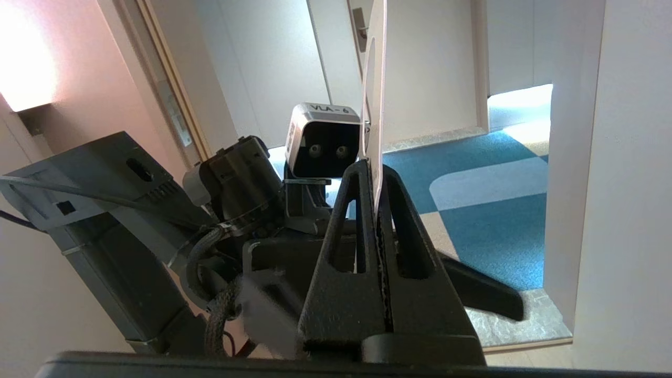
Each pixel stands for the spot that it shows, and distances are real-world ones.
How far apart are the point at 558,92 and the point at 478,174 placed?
1.24 meters

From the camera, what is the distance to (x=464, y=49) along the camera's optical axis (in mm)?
2601

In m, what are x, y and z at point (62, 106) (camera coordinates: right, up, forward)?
(-0.617, 0.187, 0.761)

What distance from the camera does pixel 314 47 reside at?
102.74 inches

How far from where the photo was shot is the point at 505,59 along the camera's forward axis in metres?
2.57

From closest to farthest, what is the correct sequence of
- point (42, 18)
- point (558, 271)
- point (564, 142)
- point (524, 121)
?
1. point (42, 18)
2. point (564, 142)
3. point (558, 271)
4. point (524, 121)

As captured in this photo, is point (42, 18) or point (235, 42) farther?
point (235, 42)

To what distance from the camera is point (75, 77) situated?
72.8cm

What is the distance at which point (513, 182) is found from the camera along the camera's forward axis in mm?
1880

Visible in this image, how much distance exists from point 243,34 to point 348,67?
854 mm

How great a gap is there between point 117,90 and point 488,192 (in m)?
1.75

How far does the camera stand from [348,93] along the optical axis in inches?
107.06

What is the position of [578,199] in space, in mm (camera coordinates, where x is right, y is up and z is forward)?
(612, -26, 844)

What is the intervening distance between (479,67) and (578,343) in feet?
7.36

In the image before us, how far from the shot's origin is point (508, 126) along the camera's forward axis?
2556 mm

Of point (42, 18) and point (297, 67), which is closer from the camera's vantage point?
point (42, 18)

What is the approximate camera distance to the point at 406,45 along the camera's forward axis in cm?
263.5

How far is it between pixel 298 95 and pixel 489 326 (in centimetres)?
217.0

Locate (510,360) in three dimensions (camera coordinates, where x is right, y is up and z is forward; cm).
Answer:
(54.7, -53.6, 104.8)

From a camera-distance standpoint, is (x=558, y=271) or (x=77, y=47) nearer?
(x=77, y=47)

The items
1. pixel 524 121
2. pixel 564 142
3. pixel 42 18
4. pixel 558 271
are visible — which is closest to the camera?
pixel 42 18

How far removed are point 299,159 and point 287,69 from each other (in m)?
2.64

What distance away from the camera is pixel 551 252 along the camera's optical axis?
43.20 inches
